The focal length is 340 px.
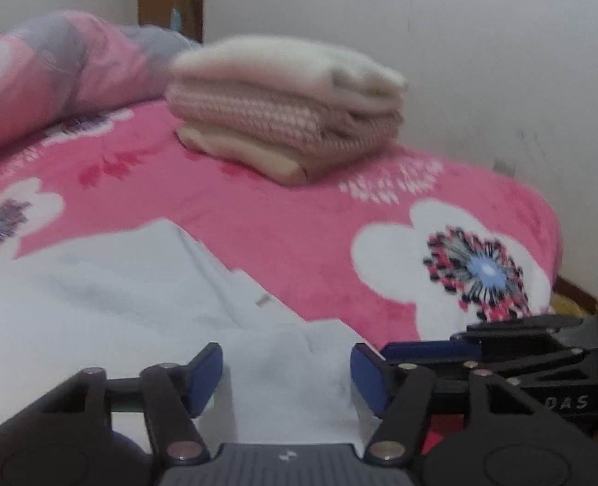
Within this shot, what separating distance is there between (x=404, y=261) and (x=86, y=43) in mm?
797

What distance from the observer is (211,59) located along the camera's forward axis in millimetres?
404

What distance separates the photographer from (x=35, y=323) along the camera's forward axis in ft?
0.59

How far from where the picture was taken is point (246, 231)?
0.32 metres

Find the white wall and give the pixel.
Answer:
[468, 47]

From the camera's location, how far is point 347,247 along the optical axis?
0.30m

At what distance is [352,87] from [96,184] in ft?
1.17

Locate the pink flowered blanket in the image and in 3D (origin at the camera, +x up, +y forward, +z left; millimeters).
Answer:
(284,231), at (11, 324, 14)

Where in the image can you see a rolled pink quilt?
[8,84]

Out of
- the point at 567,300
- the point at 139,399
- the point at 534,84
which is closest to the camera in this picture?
the point at 139,399

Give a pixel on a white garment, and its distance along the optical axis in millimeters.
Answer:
(100,286), 212 millimeters

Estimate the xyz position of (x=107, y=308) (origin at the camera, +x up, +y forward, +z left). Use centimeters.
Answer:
(-4.2, 20.0, 12.8)

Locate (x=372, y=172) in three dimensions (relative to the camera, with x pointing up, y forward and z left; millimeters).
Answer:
(94, 439, -98)

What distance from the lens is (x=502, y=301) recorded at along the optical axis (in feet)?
0.83

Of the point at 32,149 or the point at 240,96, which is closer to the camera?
the point at 240,96

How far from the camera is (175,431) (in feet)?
0.20

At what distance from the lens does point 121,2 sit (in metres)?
1.84

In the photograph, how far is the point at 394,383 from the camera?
0.313 feet

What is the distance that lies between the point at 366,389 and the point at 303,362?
61 mm

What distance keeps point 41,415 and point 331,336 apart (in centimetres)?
15.0

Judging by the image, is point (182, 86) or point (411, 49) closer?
point (182, 86)
